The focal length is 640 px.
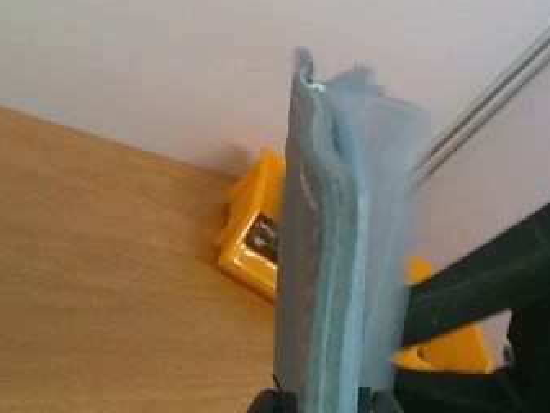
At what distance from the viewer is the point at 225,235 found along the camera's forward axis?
68.7 cm

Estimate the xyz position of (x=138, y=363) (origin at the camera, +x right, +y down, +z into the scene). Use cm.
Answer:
(-10.7, 12.3, 51.3)

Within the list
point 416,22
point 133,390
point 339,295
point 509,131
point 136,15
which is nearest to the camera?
point 339,295

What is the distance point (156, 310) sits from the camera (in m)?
0.568

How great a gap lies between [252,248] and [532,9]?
509 millimetres

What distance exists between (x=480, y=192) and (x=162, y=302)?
1.773 feet

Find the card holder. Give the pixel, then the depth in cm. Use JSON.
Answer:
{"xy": [334, 236], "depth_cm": 8.0}

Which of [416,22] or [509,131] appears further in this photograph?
[509,131]

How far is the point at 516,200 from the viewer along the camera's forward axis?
0.886 metres

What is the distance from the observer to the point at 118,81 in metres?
0.659

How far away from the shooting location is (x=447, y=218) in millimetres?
955

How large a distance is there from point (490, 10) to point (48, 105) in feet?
1.783

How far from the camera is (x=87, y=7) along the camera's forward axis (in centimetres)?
58.7

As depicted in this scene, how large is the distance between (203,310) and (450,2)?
46.8cm

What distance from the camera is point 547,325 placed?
14.9 cm

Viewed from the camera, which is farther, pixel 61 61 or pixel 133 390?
pixel 61 61

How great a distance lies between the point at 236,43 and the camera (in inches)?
26.82

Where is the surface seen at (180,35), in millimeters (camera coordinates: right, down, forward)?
(-94, -172, 647)
